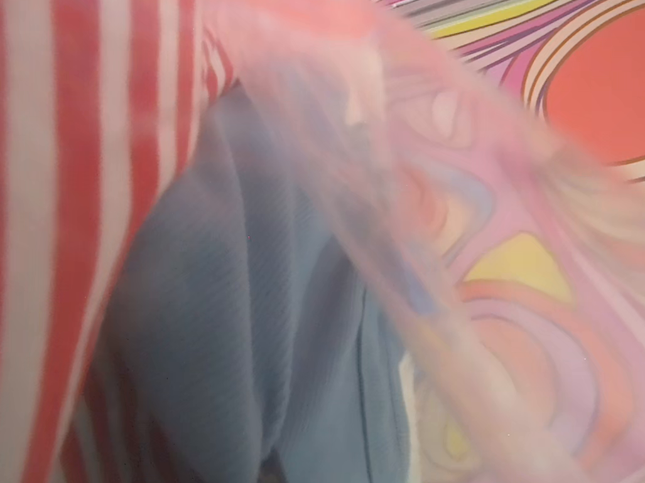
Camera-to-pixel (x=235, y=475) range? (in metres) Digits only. 0.080
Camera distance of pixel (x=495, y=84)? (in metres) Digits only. 0.583
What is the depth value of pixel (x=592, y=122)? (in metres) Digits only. 0.559
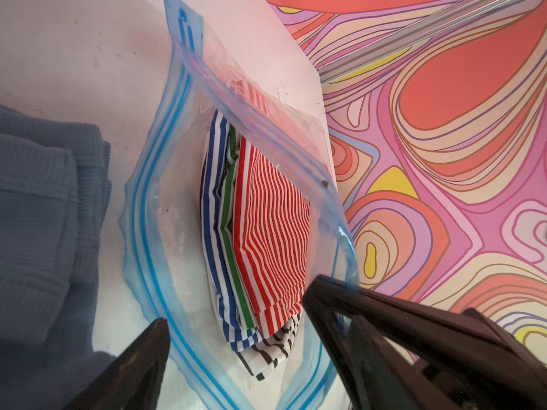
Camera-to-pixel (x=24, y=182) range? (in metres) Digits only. 0.076
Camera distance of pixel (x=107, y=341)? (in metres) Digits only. 0.117
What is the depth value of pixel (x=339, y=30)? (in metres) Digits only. 0.544
